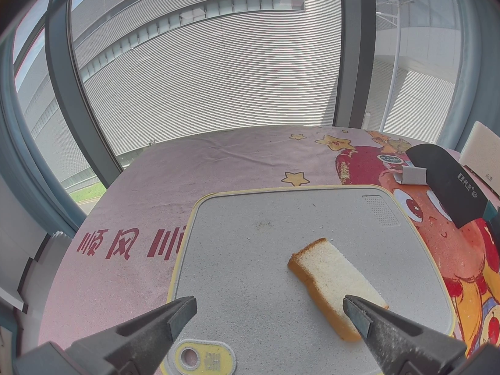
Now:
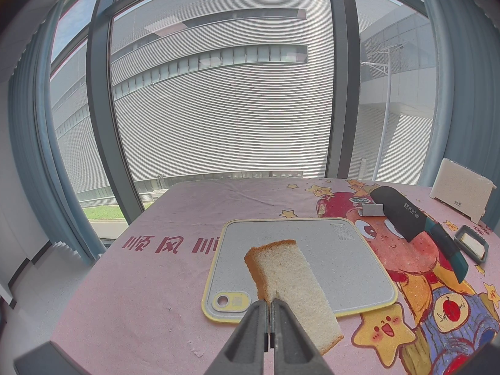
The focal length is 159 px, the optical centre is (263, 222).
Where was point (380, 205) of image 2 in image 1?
[423, 170]
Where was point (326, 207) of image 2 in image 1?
[350, 168]
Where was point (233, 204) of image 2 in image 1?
[212, 168]
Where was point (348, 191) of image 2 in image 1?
[373, 146]
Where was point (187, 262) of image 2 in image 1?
[140, 275]
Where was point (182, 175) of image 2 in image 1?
[164, 137]
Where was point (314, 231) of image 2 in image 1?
[340, 210]
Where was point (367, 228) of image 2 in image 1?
[409, 203]
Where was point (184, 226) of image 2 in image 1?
[143, 210]
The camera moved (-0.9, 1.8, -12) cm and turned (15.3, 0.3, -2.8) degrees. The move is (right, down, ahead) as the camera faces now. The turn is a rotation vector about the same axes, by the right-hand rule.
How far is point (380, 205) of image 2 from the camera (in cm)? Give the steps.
Match in image 1: (423, 170)
Lens distortion: too large to triangulate
Depth by eye ~ 31.8 cm
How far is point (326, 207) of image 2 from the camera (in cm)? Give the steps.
Match in image 1: (350, 168)
Lens distortion: too large to triangulate
Depth by eye ~ 36.4 cm
